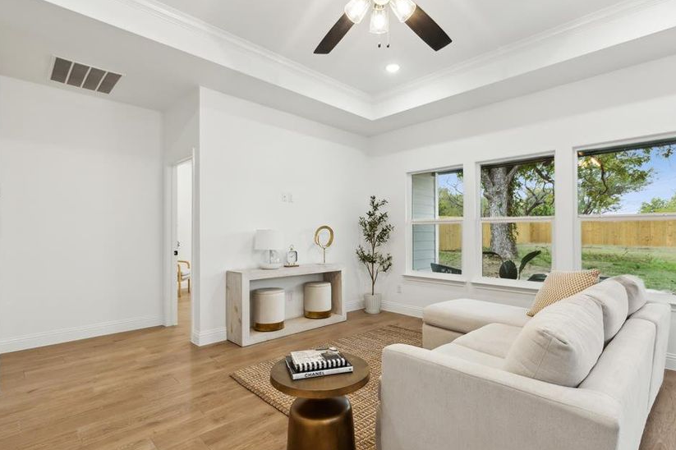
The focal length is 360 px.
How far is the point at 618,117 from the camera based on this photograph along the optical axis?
11.2 ft

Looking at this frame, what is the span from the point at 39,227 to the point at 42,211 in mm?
166

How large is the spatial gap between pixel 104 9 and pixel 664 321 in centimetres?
451

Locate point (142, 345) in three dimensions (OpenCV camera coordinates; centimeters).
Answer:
(-204, 126, 376)

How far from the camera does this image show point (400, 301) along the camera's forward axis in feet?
17.2

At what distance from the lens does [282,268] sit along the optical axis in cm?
423

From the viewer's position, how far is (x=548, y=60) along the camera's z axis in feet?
11.1

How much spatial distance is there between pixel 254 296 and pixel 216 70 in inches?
94.1

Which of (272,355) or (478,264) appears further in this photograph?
(478,264)

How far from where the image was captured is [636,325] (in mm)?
1903

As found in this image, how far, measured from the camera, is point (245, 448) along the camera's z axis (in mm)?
1979

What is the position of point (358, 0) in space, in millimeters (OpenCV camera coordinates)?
(125, -1365, 2216)

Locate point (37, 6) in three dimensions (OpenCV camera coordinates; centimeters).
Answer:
(-209, -151, 255)

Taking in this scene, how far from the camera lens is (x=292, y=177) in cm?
470

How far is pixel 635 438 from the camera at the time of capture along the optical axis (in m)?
1.40

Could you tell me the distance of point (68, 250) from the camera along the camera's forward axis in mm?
3950

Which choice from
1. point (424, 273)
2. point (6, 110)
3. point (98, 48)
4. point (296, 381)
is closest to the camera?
point (296, 381)

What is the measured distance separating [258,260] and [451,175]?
9.14ft

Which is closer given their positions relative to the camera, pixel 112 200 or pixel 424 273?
pixel 112 200

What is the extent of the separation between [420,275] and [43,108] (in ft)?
15.8

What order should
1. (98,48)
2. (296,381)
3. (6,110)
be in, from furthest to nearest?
1. (6,110)
2. (98,48)
3. (296,381)

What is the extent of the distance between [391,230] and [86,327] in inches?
157
